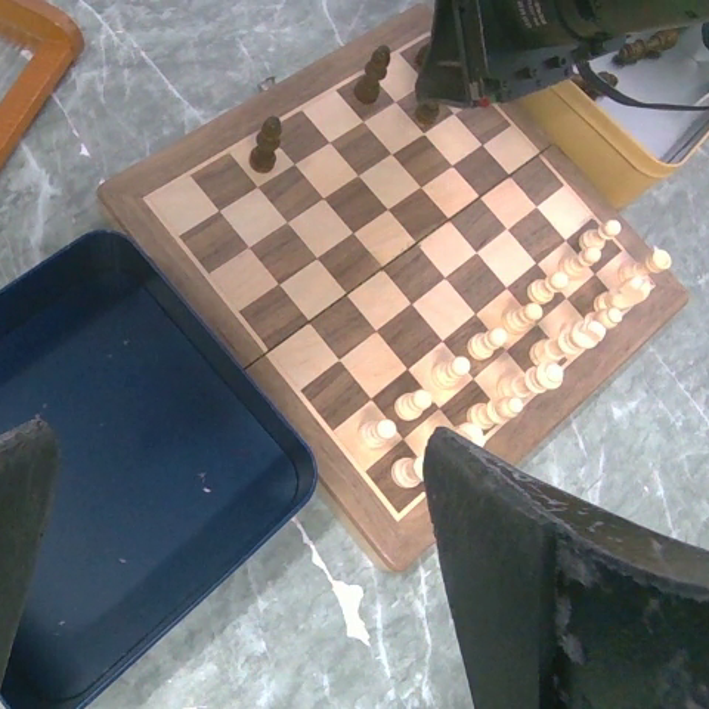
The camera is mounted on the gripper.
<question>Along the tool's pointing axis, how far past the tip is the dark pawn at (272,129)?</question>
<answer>25.9 centimetres.</answer>
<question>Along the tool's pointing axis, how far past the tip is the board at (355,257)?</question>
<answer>22.2 centimetres.</answer>
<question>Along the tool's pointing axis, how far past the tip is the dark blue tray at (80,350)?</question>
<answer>16.2 centimetres.</answer>
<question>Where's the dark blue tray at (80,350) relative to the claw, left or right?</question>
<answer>Left.</answer>
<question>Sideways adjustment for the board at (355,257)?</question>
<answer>6.1 centimetres to the right.</answer>
